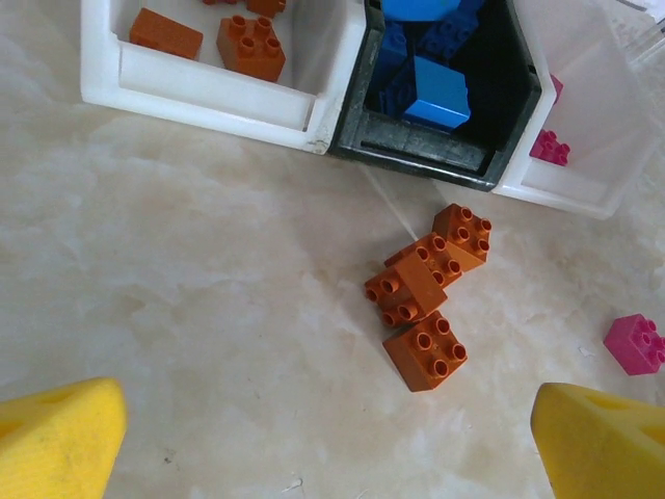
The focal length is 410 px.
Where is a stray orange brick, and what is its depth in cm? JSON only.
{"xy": [156, 31], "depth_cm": 20.2}
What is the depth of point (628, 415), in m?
0.073
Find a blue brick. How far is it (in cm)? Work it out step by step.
Location: (428, 94)
Edge pixels: (390, 83), (467, 101)
Span in pixels = √((467 − 390)² + (101 − 83)²) = 79 px
True span ≈ 4.9 cm
Depth = focal length × true span ÷ span in pixels = 410 × 4.9 ÷ 79 = 25.4 cm
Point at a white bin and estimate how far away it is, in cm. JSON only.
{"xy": [292, 111], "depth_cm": 21.0}
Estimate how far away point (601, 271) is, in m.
0.336
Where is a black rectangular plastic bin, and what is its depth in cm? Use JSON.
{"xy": [470, 156], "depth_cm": 25.7}
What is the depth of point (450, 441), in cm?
22.2
